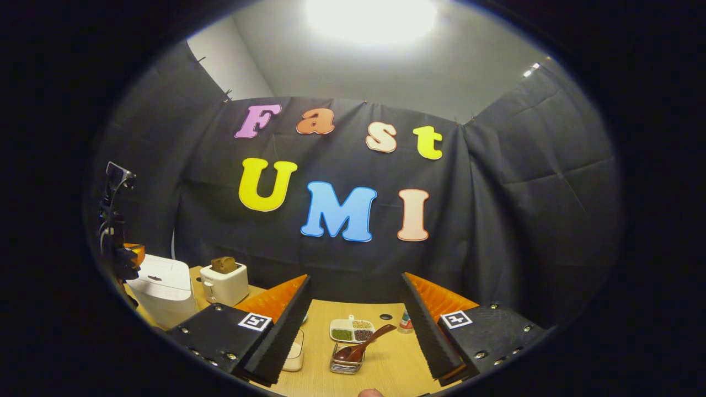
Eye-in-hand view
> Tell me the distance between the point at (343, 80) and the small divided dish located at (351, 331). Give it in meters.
2.911 meters
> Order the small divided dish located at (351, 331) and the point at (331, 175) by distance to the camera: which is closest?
the small divided dish located at (351, 331)
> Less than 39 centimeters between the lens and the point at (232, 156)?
no
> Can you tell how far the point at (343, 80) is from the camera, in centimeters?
196.5 centimeters
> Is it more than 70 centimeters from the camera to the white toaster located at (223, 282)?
no
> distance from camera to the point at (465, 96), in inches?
65.4 inches
